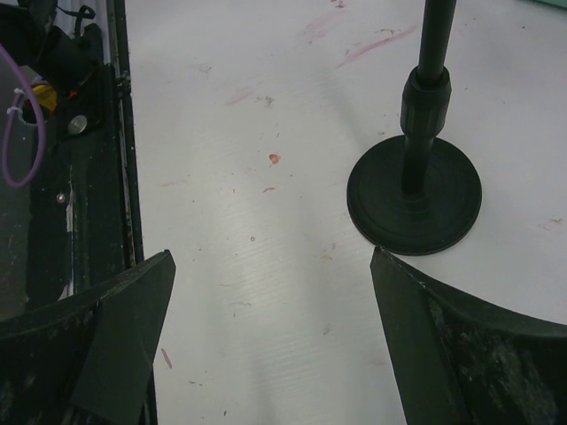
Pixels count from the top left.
Query: Quick one: depth of the surface at (426, 156), in inches?
Result: 9.0 in
Query: Quick one: depth of the surface at (177, 329), in inches?
Result: 12.5 in
Query: Quick one: depth of the surface at (19, 46), in inches?
Result: 15.3 in
Query: Quick one: depth of the surface at (284, 29), in inches?
Result: 16.4 in
Query: Quick one: depth of the surface at (492, 283), in inches?
Result: 10.4 in
Query: Quick one: depth of the surface at (184, 197), in inches?
Result: 14.5 in
Query: Does the surface at (127, 382) fall at a range of less than 7 in from the camera?
Result: Yes
Query: Between the surface at (284, 29) and the surface at (426, 156), what's the distance, in inches?
Result: 11.0 in
